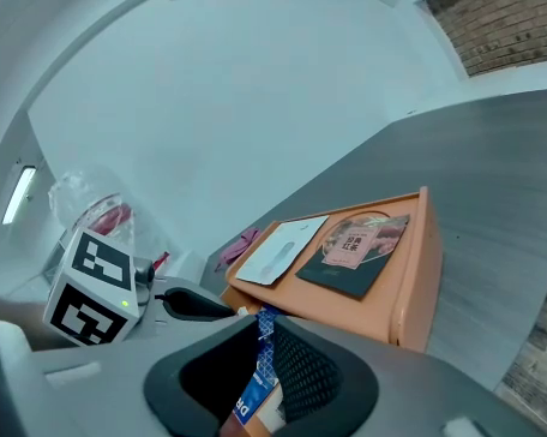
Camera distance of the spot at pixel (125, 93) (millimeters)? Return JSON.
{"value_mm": 561}
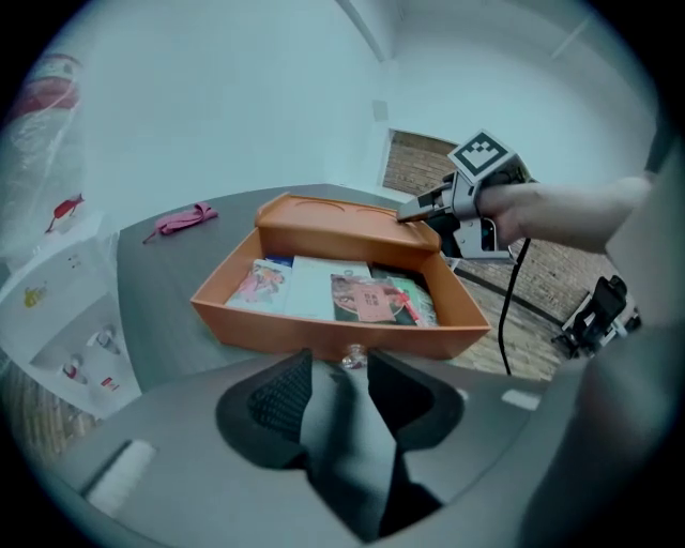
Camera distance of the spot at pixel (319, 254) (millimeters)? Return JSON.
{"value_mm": 208}
